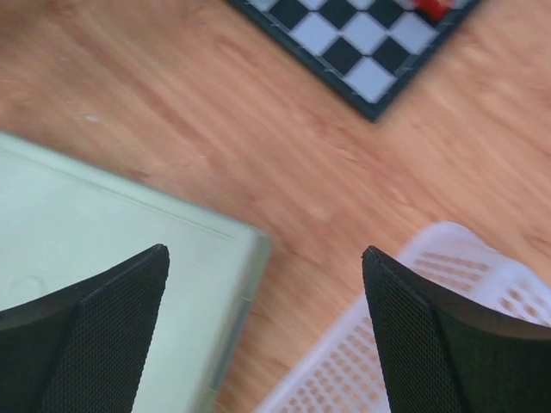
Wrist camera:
### Depth estimate for the point at [21, 222], please. Answer in cm. Round it. Reply in plain English.
26 centimetres from the camera.

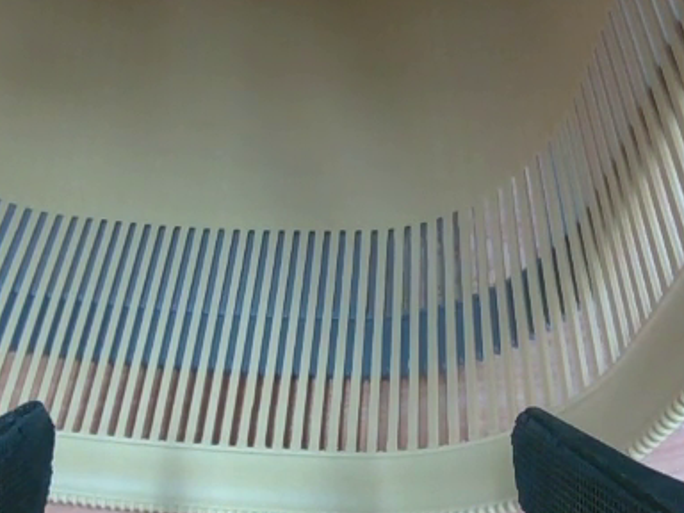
### Depth estimate for the point at [355, 376], please. Answer in cm. Round it. Reply in plain English.
24 centimetres from the camera.

